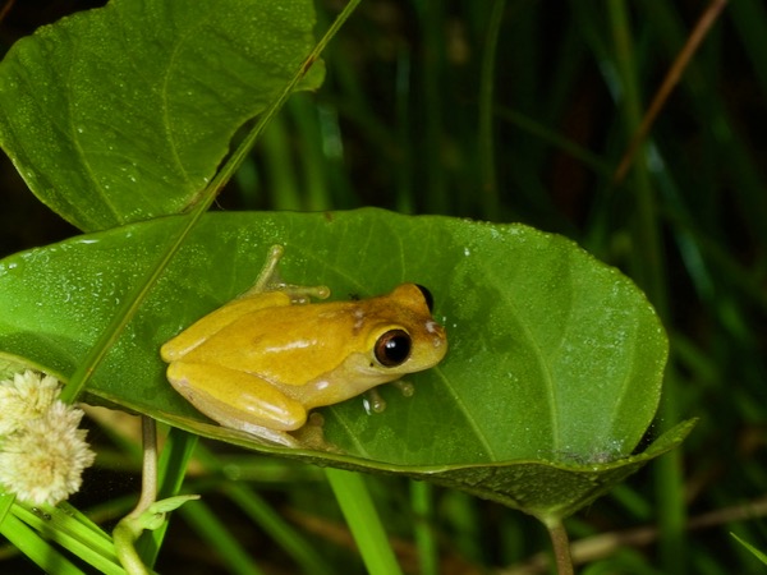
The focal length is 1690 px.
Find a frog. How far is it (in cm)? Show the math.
Pixel: (298, 353)
Edge pixels: (168, 378), (439, 325)
Apparent span = sqrt((439 - 168)^2 + (378 - 325)^2) = 276 px
Actual span ≈ 2.4 cm
Distance from the camera = focal length * actual span / apparent span = 1690 * 2.4 / 276 = 14.7 cm
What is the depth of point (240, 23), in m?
0.143
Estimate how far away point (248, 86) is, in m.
0.145
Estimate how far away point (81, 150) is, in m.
0.141
